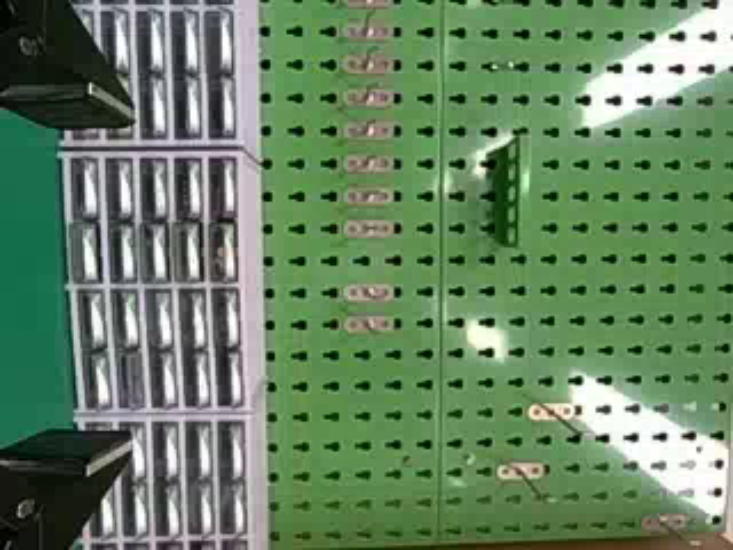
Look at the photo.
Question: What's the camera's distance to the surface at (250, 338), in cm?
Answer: 66.4 cm.

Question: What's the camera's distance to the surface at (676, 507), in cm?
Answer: 82.8 cm.

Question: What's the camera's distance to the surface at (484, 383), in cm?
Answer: 81.2 cm.

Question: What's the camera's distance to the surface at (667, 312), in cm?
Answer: 80.5 cm.

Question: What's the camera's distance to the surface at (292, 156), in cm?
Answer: 75.9 cm.

